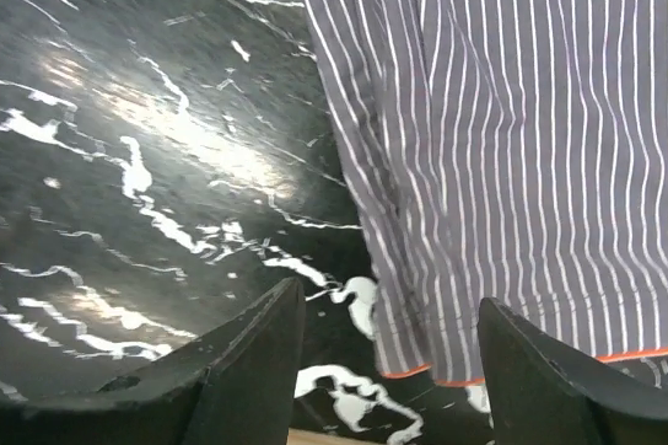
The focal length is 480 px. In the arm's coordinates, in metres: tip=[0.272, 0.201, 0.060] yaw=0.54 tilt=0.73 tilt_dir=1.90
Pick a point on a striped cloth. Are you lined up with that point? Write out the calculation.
Striped cloth: at (529, 96)
Going straight down, the gripper lands at: (363, 269)
Offset right in the image ≈ 0.070 m
Offset up in the image ≈ 0.071 m
Image right, in the arm's axes = (cos(yaw), sin(yaw)) = (cos(0.54), sin(0.54)) = (0.858, 0.514)
Image up, in the arm's axes = (-sin(yaw), cos(yaw)) = (-0.514, 0.858)
Move = offset right * image right + offset up * image up = 0.070 * (0.858, 0.514) + 0.071 * (-0.514, 0.858) = (0.024, 0.097) m
New position = tip + move = (0.272, 0.201) + (0.024, 0.097) = (0.296, 0.298) m
Length of the move = sqrt(0.024^2 + 0.097^2) = 0.100 m
Lined up (within 0.02 m)? 0.100 >= 0.02, so no
